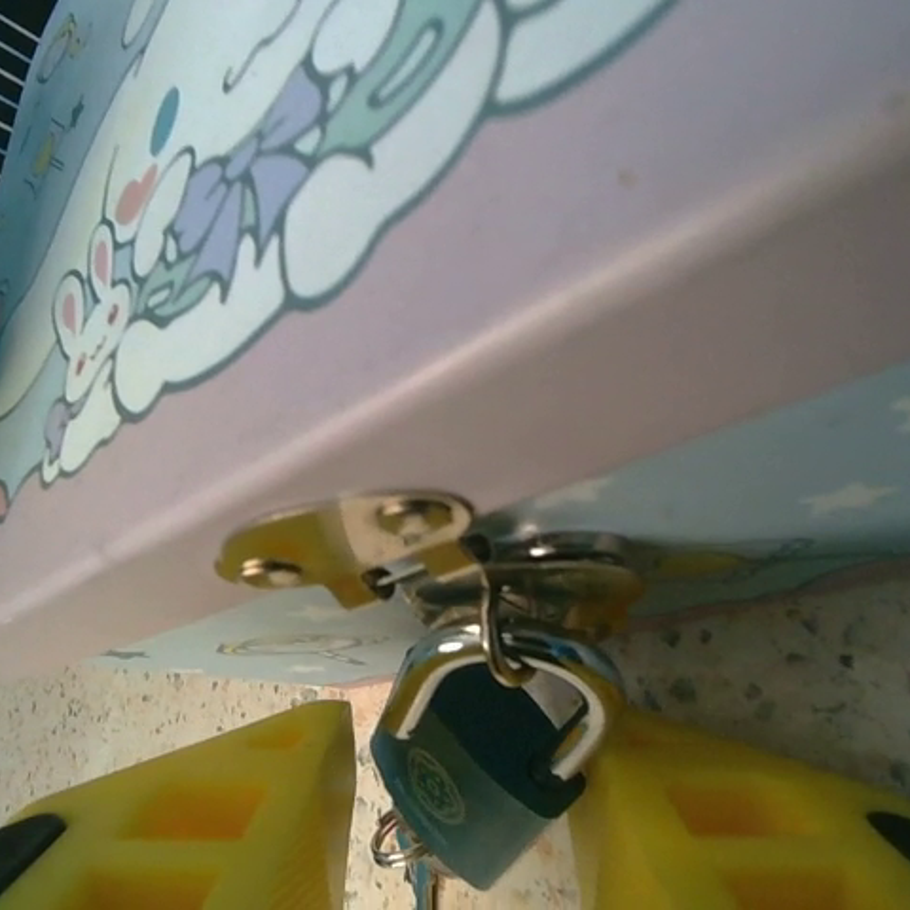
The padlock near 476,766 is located 0.017 m from the end effector's fingertips.
